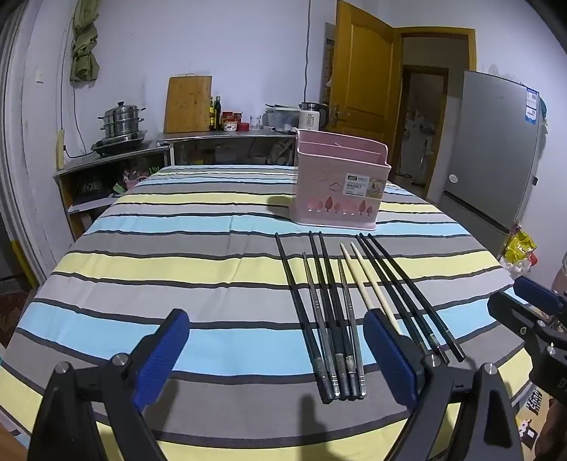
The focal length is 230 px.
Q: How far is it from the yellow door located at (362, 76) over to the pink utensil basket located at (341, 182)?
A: Around 69.7 in
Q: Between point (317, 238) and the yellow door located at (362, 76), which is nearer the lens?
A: Point (317, 238)
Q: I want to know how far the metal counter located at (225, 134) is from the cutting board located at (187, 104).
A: Around 18.1 in
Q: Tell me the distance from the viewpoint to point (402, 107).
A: Around 112.3 in
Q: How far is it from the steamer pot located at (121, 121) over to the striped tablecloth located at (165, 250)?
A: Around 50.1 in
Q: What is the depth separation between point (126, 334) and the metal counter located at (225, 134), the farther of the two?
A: Around 44.5 in
